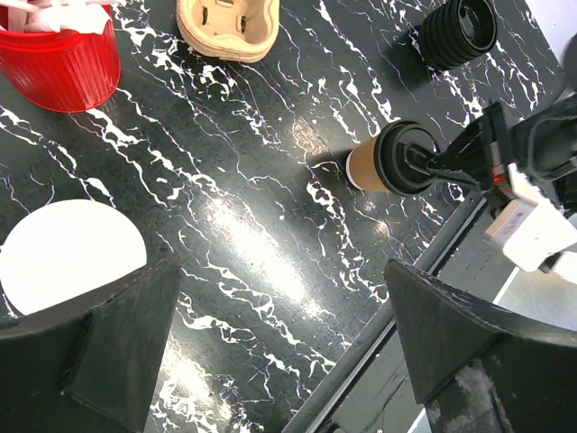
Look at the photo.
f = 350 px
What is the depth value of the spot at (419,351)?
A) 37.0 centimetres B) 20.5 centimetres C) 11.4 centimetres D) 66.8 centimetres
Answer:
C
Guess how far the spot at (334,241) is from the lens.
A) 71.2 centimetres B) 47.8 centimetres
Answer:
B
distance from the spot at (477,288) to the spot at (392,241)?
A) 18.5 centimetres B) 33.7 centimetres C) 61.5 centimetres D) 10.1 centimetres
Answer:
A
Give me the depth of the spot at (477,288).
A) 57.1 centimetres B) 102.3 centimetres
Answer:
A
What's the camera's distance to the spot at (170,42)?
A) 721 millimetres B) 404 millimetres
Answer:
B
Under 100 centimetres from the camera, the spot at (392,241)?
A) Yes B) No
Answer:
A
